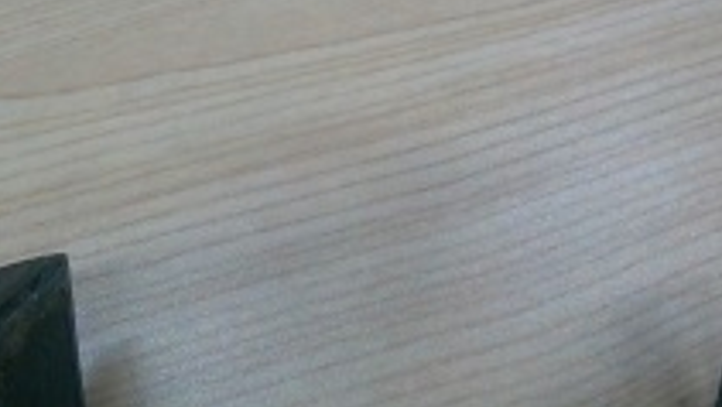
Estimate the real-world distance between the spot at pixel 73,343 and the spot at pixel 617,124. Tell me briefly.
Somewhere around 9.3 cm.

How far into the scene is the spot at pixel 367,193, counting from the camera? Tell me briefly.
Its depth is about 11.9 cm.

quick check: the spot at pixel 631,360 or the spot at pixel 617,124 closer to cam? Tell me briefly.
The spot at pixel 631,360 is nearer.

